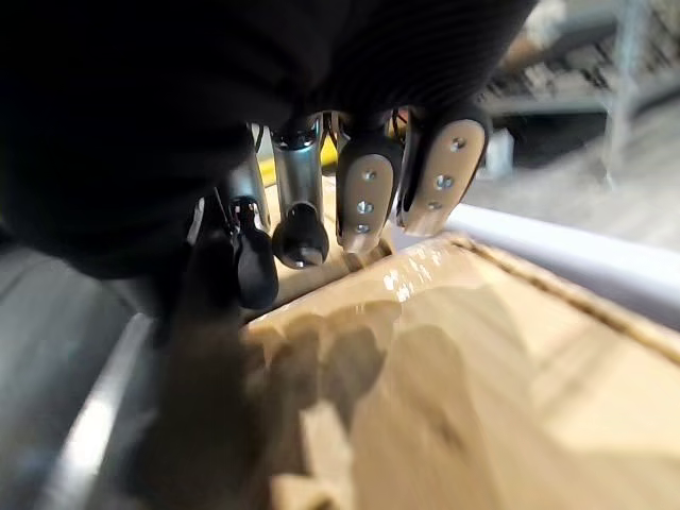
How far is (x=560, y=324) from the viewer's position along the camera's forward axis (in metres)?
0.118

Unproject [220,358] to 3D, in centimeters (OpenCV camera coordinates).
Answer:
(-2.6, 2.2, 7.5)

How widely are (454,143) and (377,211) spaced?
0.024 metres

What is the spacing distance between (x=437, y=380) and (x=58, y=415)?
0.409 ft

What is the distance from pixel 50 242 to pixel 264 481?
8.6cm

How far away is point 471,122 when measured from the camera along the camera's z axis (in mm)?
63

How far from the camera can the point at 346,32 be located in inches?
1.80

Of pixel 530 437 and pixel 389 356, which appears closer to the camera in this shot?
pixel 530 437

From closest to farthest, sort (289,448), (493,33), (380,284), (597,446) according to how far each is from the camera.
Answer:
(493,33)
(597,446)
(289,448)
(380,284)

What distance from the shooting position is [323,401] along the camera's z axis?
12.1cm

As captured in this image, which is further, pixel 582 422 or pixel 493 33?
pixel 582 422

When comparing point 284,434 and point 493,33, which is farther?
point 284,434

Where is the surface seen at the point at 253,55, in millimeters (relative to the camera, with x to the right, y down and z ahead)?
(-9, -26, 39)

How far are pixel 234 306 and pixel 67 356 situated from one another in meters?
0.093

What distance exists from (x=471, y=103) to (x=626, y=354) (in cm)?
10.0

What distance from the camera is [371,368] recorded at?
127mm

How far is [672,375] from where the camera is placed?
0.306 feet

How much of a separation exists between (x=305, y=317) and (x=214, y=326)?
8.8cm

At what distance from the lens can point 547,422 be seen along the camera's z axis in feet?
0.306

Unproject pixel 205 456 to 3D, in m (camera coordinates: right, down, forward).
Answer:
(-0.024, 0.036, 0.061)

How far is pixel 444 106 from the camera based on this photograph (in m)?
0.061

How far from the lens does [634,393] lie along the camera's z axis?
0.092m

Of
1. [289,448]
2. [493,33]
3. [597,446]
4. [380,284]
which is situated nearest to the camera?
[493,33]
